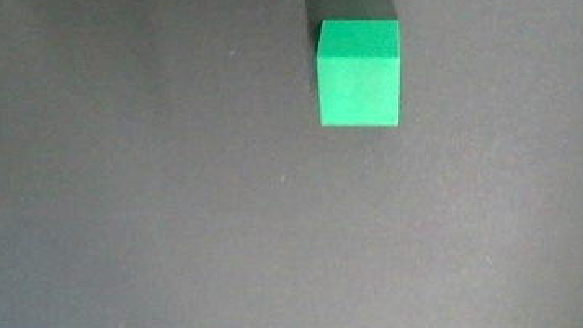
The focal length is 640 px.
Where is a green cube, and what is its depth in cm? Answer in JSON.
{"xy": [358, 51], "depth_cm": 26.7}
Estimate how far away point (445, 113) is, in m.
0.321
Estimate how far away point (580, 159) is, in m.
0.338
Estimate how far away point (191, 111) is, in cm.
32.3
